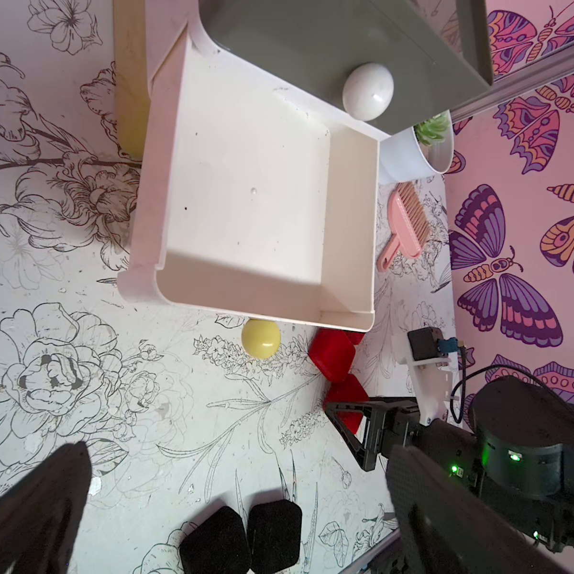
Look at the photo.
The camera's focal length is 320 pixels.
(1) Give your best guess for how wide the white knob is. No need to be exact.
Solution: Around 3cm.
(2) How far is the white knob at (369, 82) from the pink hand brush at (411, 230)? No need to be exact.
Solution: Around 45cm.
